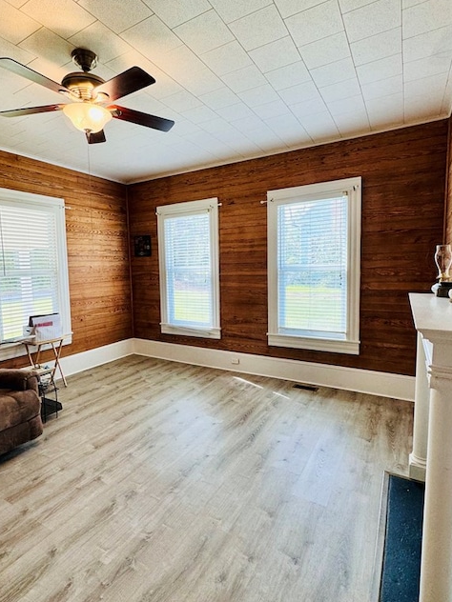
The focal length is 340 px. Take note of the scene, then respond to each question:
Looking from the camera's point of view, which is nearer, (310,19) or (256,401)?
(310,19)

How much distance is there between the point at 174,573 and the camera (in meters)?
1.68

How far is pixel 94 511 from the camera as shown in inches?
81.5

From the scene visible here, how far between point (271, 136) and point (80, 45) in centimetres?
222

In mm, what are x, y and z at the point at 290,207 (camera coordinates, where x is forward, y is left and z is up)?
(4176, -775, 1161)

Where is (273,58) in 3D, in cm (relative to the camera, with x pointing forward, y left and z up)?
(226, -31, 164)

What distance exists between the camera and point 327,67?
2403 mm

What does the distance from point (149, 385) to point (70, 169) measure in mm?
3110

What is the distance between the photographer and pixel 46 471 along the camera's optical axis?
248 centimetres

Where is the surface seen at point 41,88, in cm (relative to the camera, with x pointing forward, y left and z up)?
(239, 138, 160)

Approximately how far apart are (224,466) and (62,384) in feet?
8.84

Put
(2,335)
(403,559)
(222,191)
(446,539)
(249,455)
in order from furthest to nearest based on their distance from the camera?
1. (222,191)
2. (2,335)
3. (249,455)
4. (403,559)
5. (446,539)

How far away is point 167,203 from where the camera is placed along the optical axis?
16.6 feet

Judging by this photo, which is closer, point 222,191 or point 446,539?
point 446,539

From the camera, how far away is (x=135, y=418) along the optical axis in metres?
3.32

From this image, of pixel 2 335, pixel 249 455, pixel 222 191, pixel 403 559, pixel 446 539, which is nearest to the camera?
pixel 446 539

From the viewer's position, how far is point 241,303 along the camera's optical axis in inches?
184

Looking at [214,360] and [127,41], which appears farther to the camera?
[214,360]

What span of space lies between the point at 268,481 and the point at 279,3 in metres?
2.91

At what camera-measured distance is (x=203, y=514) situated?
2072mm

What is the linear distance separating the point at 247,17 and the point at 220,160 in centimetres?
264

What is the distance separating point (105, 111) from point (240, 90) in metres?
1.16

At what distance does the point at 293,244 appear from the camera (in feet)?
13.8
